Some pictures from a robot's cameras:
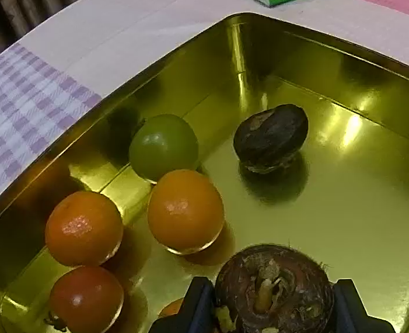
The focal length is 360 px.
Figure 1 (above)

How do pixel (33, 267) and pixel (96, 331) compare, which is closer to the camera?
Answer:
pixel (96, 331)
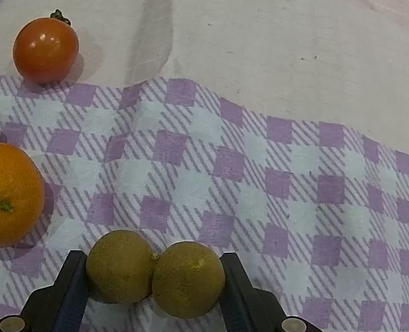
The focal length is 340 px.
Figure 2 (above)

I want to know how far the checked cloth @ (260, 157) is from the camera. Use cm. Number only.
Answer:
15.0
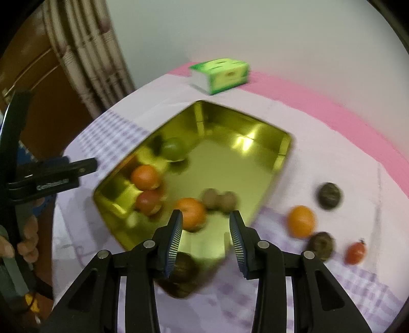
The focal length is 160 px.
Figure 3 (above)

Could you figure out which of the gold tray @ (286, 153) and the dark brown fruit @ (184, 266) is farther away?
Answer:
gold tray
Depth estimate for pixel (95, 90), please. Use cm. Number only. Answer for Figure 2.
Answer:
15.1
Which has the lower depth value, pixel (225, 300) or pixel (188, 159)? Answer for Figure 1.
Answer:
pixel (225, 300)
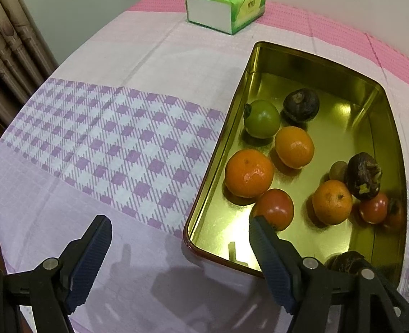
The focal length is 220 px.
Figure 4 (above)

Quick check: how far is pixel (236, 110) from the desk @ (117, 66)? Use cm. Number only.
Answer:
21.1
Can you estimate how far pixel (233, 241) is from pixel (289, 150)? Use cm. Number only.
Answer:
9.0
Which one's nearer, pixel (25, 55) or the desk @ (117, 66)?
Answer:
desk @ (117, 66)
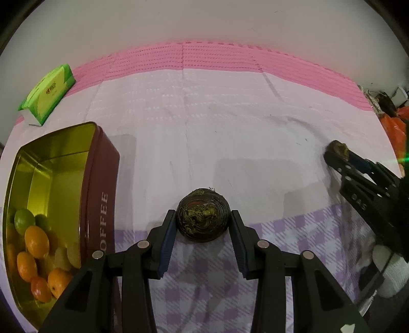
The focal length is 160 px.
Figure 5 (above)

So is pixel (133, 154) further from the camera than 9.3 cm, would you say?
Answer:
Yep
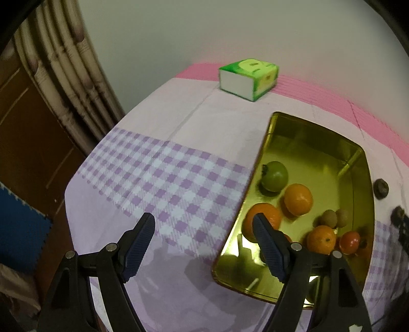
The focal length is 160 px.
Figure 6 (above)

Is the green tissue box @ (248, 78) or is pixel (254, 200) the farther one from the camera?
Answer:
green tissue box @ (248, 78)
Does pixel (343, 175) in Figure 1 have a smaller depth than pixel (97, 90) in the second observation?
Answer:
Nope
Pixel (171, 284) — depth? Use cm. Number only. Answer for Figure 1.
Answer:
16.6
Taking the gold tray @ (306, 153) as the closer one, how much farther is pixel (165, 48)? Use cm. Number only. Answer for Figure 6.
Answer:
26.1
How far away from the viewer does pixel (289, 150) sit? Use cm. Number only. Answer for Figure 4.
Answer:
18.4
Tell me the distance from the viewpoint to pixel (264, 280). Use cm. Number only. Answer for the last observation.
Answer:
13.6
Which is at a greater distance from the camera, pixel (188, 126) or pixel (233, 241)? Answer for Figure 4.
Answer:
pixel (188, 126)
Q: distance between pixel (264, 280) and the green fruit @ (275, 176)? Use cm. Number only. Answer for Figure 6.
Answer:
12.1
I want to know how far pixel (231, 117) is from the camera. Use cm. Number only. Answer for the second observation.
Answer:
15.0
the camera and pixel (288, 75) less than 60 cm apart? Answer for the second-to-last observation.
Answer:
Yep
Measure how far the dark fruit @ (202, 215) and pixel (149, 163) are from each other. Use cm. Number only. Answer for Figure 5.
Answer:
8.3
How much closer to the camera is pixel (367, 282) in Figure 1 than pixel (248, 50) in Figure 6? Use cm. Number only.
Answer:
23.4
